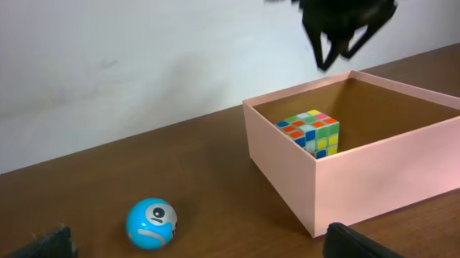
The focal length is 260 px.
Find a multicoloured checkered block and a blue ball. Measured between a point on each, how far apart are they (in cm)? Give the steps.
Multicoloured checkered block: at (311, 128), depth ~ 36.7 cm
Blue ball: at (151, 220), depth ~ 28.4 cm
Difference across the image ~ 23.3 cm
Depth difference = 36.7 - 28.4 = 8.3 cm
Distance = sqrt(difference across the image**2 + depth difference**2) = sqrt(23.3**2 + 8.3**2) = 24.7 cm
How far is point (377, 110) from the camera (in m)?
0.371
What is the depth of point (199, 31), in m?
0.548
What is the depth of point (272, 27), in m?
0.579
